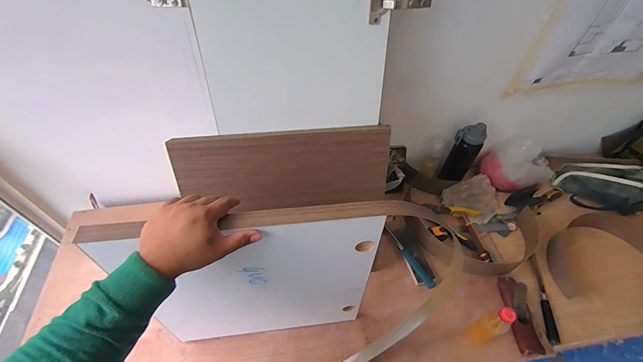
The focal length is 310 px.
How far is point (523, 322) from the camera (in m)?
0.777
